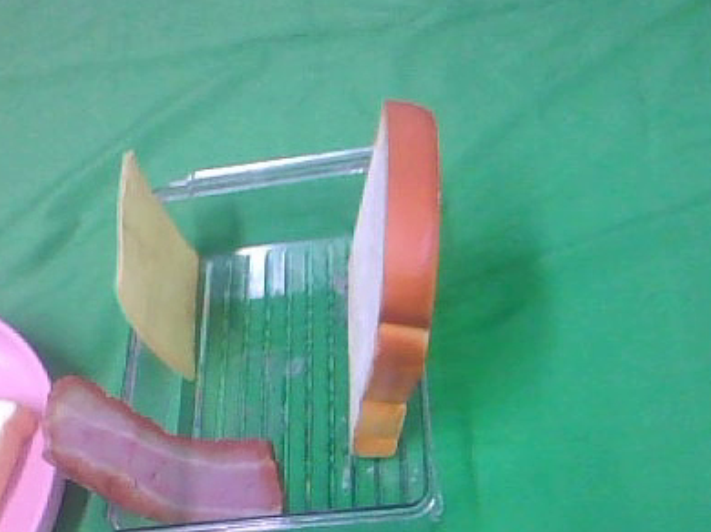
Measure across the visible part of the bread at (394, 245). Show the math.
Real size ≈ 14.6 cm
Opposite edges: (375, 455), (408, 102)
Size in pixels = sqrt((408 - 375)^2 + (455 - 102)^2) = 355 px
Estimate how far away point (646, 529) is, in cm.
37.2
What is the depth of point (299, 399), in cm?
43.1
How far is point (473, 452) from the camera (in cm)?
40.2
